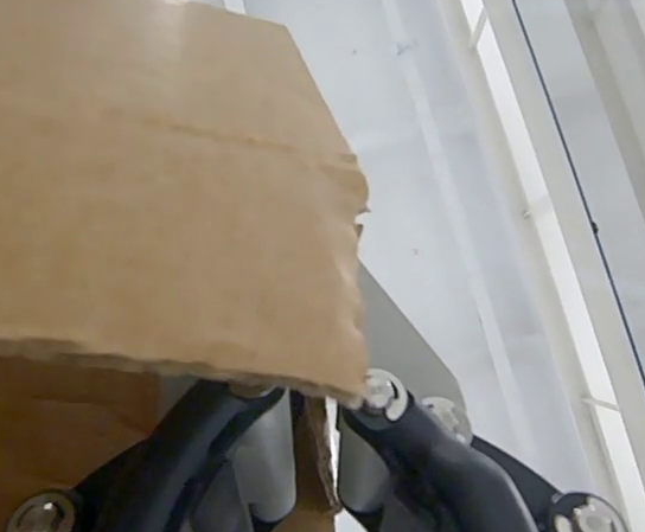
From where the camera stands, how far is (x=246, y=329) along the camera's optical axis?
0.063 meters

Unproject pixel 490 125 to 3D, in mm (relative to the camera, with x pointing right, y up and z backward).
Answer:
(1524, 1280, -5132)

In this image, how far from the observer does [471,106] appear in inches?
207.83

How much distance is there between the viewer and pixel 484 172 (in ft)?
17.655

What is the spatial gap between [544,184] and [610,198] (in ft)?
2.105

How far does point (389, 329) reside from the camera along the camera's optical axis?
10.1 cm

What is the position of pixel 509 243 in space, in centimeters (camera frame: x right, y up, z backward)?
(174.9, 21.1, -534.3)

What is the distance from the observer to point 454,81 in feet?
17.855

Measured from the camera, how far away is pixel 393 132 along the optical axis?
5.690m

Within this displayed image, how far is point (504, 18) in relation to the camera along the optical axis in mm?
4505

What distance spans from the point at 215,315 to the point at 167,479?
28 millimetres

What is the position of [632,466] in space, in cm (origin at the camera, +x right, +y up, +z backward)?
(245.6, -158.7, -451.3)

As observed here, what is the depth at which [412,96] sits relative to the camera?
5.571 meters

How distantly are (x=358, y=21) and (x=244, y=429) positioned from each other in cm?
619.6

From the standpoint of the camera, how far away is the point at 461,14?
17.186ft
